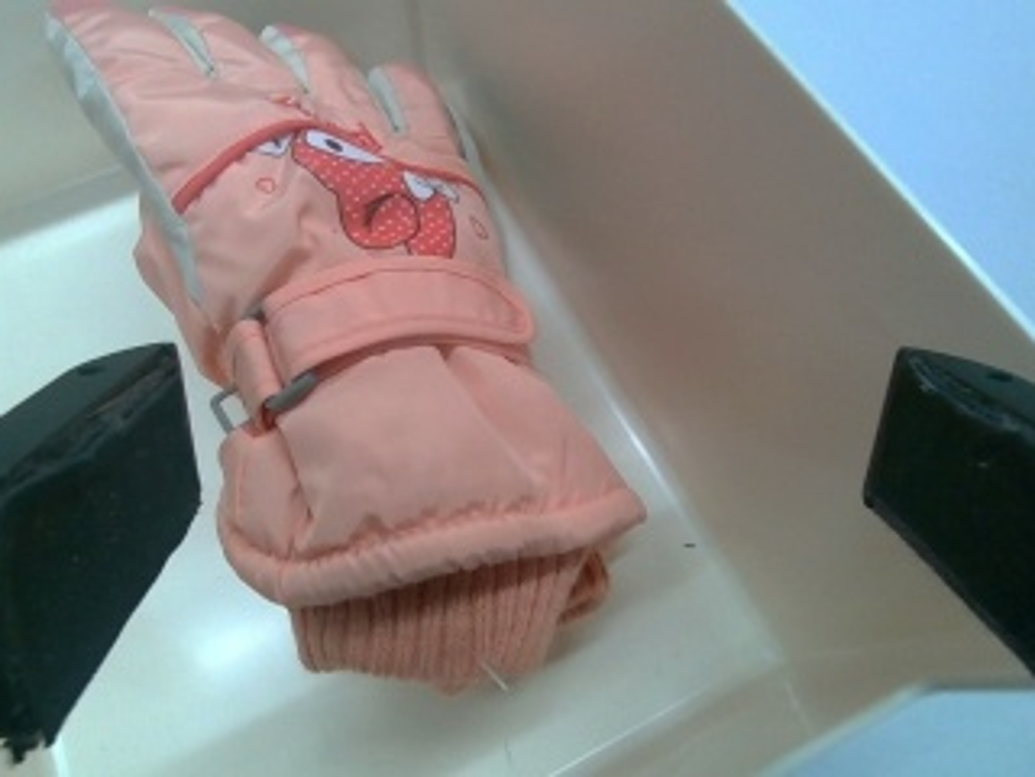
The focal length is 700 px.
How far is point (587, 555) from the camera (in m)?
0.159
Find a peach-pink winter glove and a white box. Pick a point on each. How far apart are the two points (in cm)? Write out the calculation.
Peach-pink winter glove: at (367, 360), depth ≈ 14.0 cm
White box: at (774, 325), depth ≈ 15.7 cm
Difference across the image ≈ 8.9 cm
Depth difference = 15.7 - 14.0 = 1.7 cm
Straight-line distance = √(difference across the image² + depth difference²) = √(8.9² + 1.7²) = 9.1 cm
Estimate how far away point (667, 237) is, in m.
0.181
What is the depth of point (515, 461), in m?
0.143
